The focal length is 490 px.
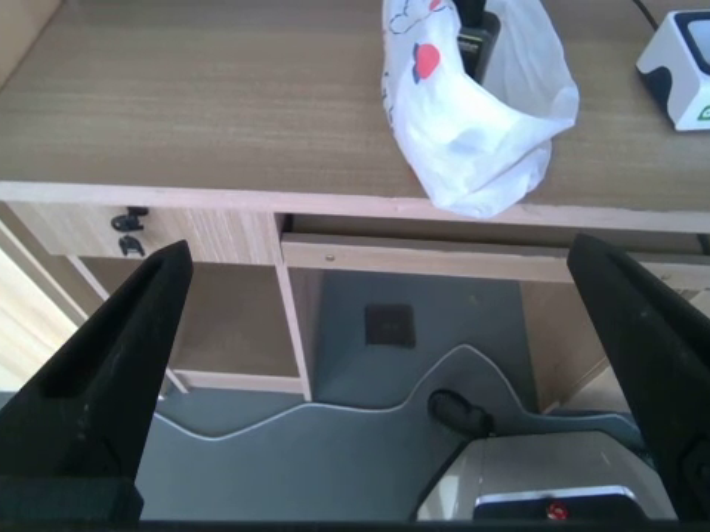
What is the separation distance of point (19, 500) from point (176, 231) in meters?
0.486

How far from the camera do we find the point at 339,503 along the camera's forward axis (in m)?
0.921

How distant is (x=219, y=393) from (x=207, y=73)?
705 millimetres

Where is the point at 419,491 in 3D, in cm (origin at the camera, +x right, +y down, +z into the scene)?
(12.7, 45.5, 98.3)

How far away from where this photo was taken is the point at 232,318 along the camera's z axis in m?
1.002

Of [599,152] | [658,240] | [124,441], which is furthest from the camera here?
[658,240]

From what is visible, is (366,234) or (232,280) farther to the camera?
(232,280)

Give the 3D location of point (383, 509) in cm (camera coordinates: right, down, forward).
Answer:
(5.3, 46.1, 91.9)

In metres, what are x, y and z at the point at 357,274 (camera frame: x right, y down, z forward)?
(0.003, 0.022, 1.209)

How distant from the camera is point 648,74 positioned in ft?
1.769

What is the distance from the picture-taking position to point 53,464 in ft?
0.225

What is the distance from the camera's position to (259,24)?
60.0 centimetres

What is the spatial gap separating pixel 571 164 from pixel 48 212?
53.1cm

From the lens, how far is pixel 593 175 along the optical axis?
0.474 metres

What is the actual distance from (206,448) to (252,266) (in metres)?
0.388

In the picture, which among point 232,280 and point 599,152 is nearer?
point 599,152

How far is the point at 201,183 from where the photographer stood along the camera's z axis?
44.7cm

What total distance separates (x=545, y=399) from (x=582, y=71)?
0.669 meters

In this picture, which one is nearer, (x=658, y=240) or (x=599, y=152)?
(x=599, y=152)

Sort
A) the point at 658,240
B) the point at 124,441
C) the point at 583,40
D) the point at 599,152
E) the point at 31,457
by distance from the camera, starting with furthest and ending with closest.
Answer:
1. the point at 583,40
2. the point at 658,240
3. the point at 599,152
4. the point at 124,441
5. the point at 31,457

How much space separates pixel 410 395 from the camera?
41.05 inches

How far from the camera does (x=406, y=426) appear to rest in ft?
3.301

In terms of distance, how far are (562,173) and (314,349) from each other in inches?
25.16
